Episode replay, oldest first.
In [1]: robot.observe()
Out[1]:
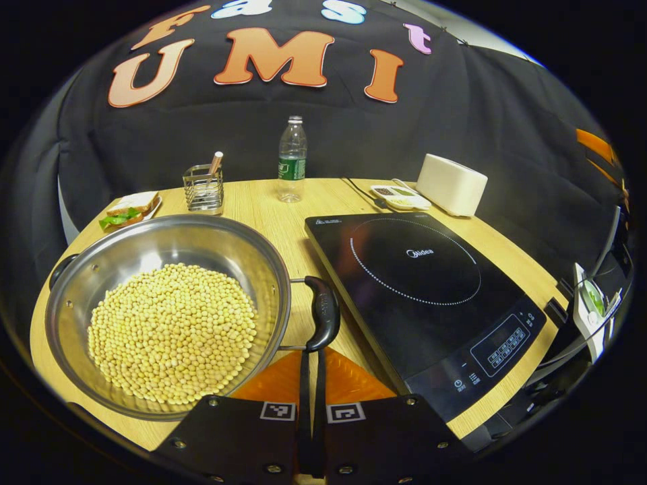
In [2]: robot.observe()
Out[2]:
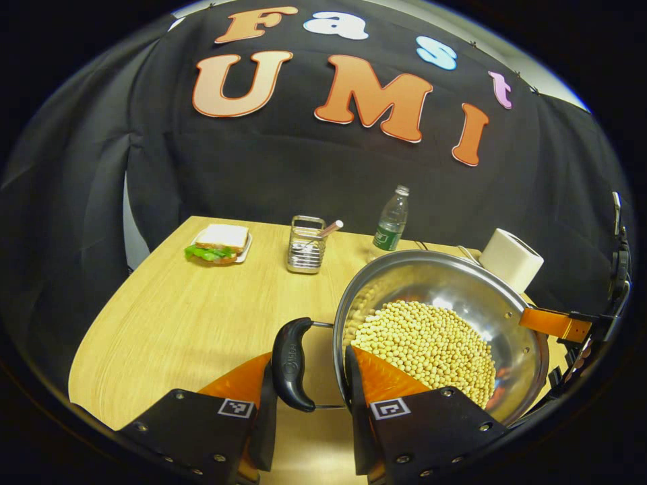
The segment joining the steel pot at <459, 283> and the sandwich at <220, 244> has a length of 43 cm.
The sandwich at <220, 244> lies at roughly 41 cm from the camera.
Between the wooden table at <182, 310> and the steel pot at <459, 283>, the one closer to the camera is the steel pot.
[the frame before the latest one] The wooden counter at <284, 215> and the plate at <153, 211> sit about 31 cm from each other.
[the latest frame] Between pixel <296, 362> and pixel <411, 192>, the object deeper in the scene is pixel <411, 192>.
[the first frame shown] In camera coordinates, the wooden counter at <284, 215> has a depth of 44 cm.
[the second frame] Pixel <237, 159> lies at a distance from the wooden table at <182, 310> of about 56 cm.
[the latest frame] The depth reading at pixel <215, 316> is 30 cm.
